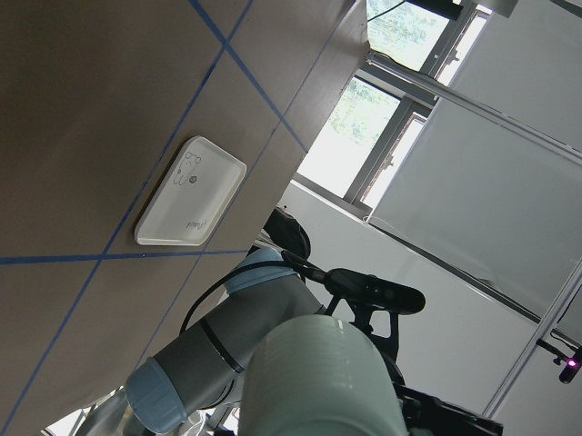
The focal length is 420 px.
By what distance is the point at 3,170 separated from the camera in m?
0.441

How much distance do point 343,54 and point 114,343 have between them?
37.38 inches

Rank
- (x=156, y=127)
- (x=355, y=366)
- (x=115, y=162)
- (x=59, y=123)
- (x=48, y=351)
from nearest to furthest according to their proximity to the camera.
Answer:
(x=355, y=366), (x=59, y=123), (x=115, y=162), (x=156, y=127), (x=48, y=351)

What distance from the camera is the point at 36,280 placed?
1.914ft

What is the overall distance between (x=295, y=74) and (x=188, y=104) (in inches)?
14.86

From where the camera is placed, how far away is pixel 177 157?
723mm

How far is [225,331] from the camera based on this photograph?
19.21 inches

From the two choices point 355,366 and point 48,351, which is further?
point 48,351

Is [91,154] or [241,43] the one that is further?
[241,43]

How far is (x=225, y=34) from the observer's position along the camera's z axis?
0.655 meters

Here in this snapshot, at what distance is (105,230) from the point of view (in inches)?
26.00

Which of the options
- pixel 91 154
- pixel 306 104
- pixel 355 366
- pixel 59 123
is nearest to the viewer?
pixel 355 366

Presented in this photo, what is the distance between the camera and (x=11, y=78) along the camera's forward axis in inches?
15.55

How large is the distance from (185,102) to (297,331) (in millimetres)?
557

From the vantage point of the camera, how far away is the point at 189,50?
60.1cm

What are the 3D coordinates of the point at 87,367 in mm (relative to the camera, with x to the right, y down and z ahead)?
(-418, 304, 866)

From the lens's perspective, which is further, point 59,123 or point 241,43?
point 241,43

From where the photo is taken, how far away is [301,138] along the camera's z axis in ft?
4.207

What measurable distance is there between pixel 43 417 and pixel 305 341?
0.870 metres

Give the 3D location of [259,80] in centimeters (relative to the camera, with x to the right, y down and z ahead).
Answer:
(-6.2, -27.6, 83.4)

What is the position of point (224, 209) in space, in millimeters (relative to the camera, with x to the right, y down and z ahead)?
(-163, -26, 1031)

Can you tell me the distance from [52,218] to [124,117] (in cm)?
16.0

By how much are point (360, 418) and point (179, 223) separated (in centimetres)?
77.0
